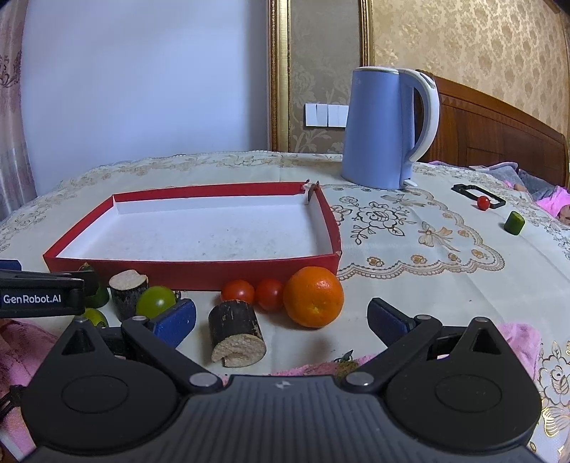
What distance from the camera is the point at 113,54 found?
0.727m

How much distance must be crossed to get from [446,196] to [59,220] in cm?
73.4

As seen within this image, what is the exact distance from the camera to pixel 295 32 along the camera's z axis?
2.466 ft

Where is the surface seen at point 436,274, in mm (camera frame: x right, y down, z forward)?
(158, 37, 238)

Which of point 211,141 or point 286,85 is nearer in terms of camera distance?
point 286,85

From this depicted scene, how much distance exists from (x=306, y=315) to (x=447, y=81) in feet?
4.160

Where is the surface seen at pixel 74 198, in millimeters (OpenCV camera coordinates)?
(-471, -90, 465)

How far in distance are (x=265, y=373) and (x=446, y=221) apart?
335mm

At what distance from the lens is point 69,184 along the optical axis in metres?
0.574

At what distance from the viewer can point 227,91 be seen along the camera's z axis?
90.1cm

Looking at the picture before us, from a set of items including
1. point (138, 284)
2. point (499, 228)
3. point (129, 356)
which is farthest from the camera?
point (499, 228)

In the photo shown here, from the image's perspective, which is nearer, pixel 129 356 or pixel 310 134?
pixel 129 356

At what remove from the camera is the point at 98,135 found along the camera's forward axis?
34.28 inches

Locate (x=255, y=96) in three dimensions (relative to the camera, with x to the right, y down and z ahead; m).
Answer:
(-0.104, -0.548, 0.925)

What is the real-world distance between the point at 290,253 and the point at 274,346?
4.64 inches

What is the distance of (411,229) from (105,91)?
1.179 metres

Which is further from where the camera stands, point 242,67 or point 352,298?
point 242,67

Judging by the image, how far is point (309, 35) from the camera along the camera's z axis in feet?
2.493

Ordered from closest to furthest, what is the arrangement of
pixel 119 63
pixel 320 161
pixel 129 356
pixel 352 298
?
1. pixel 129 356
2. pixel 352 298
3. pixel 320 161
4. pixel 119 63

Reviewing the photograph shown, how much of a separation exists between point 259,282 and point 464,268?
0.223 meters

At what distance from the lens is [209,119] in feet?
3.081

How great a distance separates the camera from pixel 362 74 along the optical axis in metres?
0.401

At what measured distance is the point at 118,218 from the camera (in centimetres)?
35.7
